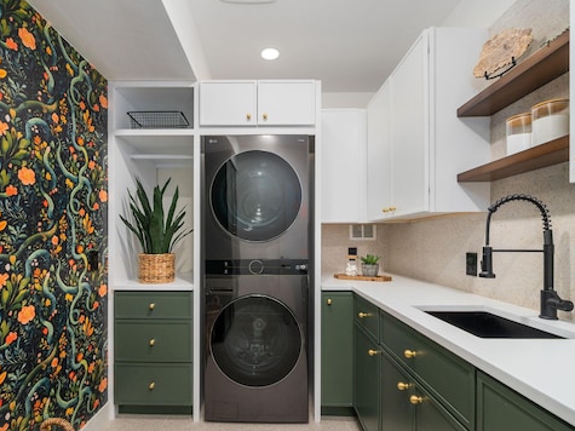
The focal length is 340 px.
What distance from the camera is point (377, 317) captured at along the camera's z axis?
1.73 m

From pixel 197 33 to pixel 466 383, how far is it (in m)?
2.38

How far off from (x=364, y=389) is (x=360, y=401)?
0.15 meters

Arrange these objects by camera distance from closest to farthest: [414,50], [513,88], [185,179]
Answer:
[513,88], [414,50], [185,179]

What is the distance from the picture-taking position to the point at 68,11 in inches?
57.9

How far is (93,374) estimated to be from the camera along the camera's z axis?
1.89m

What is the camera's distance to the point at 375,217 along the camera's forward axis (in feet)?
7.99

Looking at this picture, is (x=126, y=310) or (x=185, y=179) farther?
(x=185, y=179)

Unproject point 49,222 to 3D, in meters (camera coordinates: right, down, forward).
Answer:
(-1.15, 0.03, 1.52)

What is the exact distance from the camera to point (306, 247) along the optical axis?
212cm

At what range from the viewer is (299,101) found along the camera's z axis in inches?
86.3

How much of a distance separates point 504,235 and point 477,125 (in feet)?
1.86

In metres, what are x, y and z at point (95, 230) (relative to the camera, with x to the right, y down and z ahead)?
(-1.16, 0.09, 1.92)

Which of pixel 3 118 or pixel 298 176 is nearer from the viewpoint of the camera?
pixel 3 118

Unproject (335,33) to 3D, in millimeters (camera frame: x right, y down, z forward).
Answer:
(314, -1220, 2327)

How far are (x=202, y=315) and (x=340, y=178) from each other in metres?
1.42

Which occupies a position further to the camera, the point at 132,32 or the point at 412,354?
the point at 132,32

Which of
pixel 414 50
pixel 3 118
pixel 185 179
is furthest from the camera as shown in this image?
pixel 185 179

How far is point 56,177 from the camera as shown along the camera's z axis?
5.16 ft

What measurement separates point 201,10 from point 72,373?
2.21 m

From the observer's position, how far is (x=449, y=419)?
1.06 m

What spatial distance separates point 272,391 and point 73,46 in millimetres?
2300

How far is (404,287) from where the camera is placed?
6.90 feet
